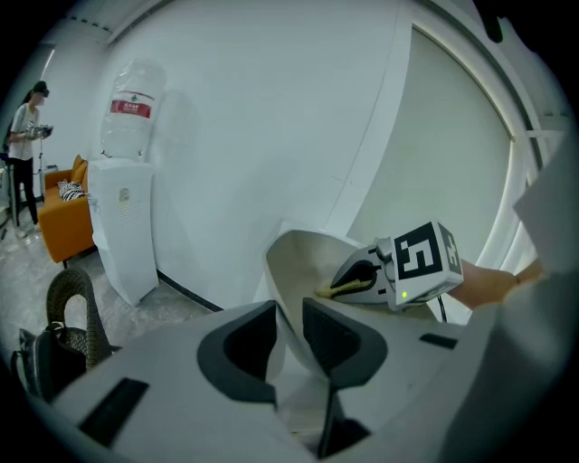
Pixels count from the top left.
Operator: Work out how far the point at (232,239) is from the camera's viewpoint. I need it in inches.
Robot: The point at (232,239) sits about 22.8 in away.
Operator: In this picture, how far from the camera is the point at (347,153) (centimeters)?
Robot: 42.1 cm from the camera.
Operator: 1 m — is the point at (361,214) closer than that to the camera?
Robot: Yes.
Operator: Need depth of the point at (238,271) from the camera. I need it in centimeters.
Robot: It's roughly 63.1 cm from the lens.
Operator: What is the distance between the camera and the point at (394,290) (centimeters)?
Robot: 14.1 cm.
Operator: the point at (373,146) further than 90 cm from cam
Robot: No.
